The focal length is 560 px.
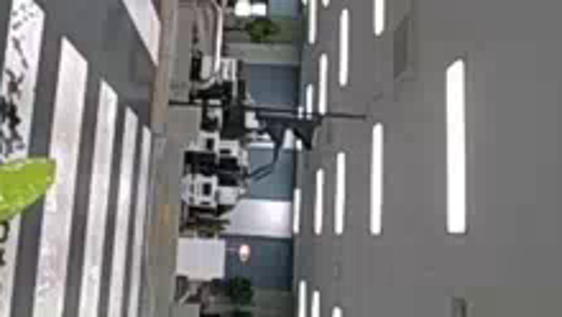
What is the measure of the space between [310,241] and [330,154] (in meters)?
2.718

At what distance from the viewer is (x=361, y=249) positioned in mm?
7463

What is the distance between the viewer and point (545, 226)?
3178mm

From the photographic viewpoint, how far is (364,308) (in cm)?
707.7

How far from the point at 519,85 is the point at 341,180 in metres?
5.601

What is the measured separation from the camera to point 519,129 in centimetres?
350.1

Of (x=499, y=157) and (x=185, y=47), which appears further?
(x=185, y=47)

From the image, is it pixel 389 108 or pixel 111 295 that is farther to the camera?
pixel 389 108

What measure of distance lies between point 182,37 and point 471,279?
5.306 meters

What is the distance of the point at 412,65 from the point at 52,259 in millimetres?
3921

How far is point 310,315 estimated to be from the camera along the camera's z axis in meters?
11.779

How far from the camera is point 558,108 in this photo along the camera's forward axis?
10.244ft

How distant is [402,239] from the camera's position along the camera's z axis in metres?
5.668

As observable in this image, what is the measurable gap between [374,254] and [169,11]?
381.1cm

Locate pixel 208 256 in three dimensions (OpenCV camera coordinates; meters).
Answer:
(-1.189, 1.575, 8.876)

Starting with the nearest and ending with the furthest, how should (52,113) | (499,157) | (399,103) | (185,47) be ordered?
(52,113)
(499,157)
(399,103)
(185,47)

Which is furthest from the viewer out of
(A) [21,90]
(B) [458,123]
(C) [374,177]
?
(C) [374,177]

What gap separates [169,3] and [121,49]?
2.239 metres

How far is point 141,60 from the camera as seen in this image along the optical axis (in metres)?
5.579

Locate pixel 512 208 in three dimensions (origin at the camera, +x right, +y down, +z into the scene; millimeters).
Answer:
(1319, 286, 3534)

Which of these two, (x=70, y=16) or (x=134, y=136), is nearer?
(x=70, y=16)

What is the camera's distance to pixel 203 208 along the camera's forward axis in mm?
10226

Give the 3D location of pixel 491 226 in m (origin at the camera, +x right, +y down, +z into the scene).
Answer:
(1.295, 0.422, 3.794)
